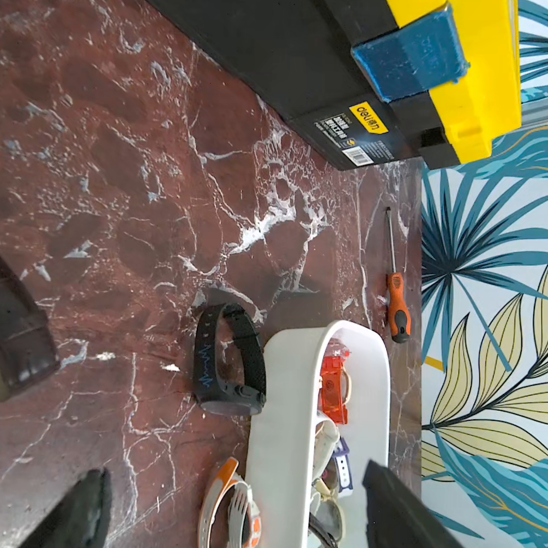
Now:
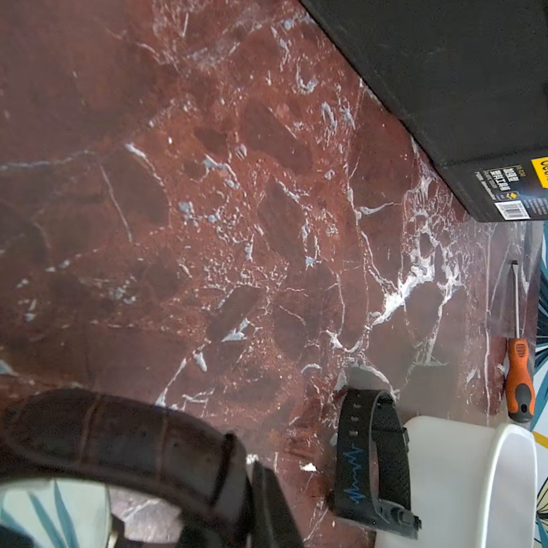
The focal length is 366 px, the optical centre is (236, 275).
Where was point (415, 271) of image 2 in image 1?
[273, 210]
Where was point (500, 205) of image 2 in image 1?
[347, 152]
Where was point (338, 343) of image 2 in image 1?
[193, 266]
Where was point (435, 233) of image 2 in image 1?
[293, 179]
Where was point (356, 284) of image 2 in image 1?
[207, 218]
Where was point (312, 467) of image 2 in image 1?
[174, 367]
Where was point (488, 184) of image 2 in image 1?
[329, 133]
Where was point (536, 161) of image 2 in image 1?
[353, 109]
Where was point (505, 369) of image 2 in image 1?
[386, 300]
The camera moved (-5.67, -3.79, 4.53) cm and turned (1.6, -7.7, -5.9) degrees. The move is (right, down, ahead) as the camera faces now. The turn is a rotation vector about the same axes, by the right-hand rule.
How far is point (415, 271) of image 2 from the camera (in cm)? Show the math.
Same point in image 1: (273, 210)
Lens distortion: small
Corrected for the turn = (273, 210) rotated by (-1.6, 7.7, 5.9) degrees = (329, 226)
Parallax in x = 329 - 415 = -86 px
Pixels from centre = 329 - 236 = 93 px
Depth = (focal length * move right - pixels from centre * move ahead) / parallax = (366 * (-5.67) - 93 * 4.53) / (-86) = (-2075.22 - 421.29) / (-86) = -2496.51 / (-86) = 29.0 cm
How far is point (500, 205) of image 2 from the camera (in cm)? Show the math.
Same point in image 1: (347, 152)
Lens distortion: small, but non-square pixels can throw off triangulation
Estimated depth ~ 33.0 cm
